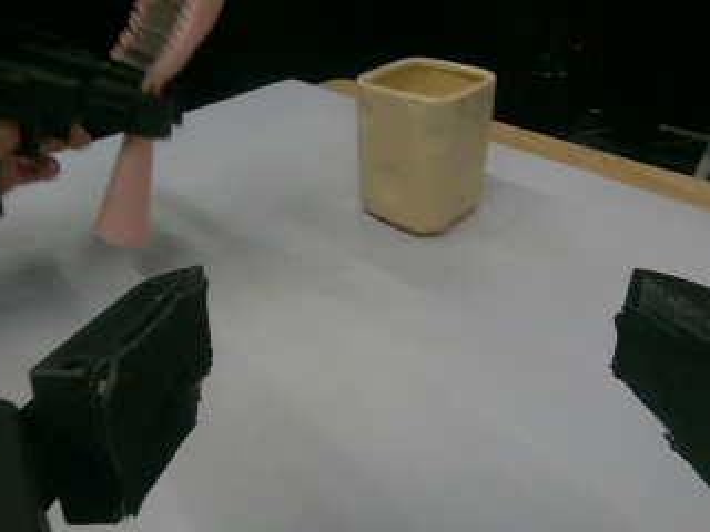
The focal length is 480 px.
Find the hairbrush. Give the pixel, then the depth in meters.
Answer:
(127,193), 0.274 meters

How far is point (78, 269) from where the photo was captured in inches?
14.26

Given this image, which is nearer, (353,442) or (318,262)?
(353,442)

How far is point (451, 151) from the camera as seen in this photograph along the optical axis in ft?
1.076

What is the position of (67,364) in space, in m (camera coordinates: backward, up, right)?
(-0.063, -0.013, -0.037)

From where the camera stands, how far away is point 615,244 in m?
0.357

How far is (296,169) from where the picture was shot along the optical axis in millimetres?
473

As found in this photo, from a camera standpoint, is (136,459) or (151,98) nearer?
(136,459)

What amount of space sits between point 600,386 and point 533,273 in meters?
0.098

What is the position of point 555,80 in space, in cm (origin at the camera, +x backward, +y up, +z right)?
(-172.9, 67.2, 72.9)

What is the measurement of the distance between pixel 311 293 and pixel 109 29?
110.8cm

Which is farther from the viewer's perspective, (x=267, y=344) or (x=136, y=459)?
(x=267, y=344)

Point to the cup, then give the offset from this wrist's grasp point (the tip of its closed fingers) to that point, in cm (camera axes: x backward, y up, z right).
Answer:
[422, 142], offset (-20.9, 8.9, 3.5)

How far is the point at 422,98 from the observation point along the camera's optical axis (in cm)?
30.6

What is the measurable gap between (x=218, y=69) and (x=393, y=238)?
1173mm

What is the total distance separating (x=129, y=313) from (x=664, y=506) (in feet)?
0.774

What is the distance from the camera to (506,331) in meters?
0.293

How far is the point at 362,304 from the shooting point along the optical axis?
317 millimetres

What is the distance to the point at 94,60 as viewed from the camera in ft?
0.896
